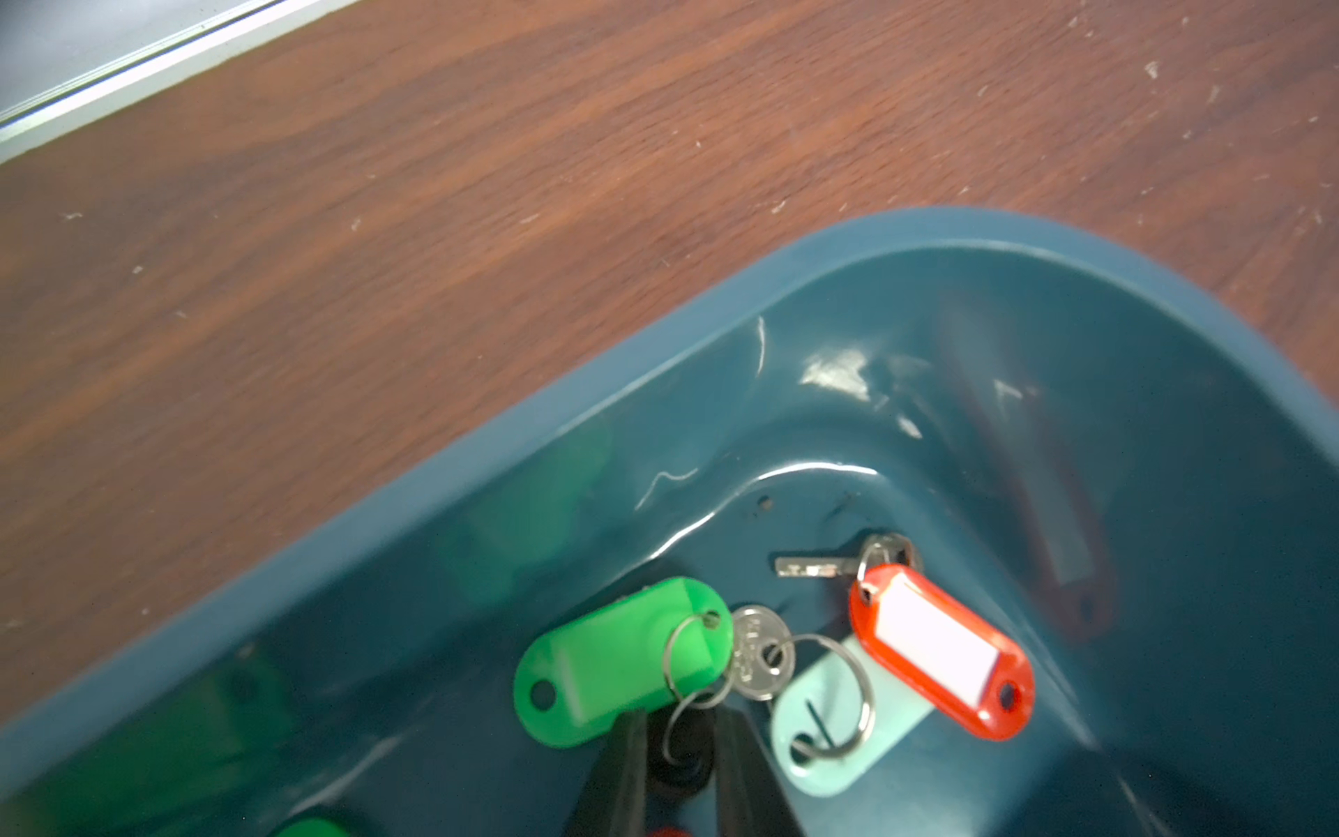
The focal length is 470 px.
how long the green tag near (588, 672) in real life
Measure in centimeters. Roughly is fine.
5
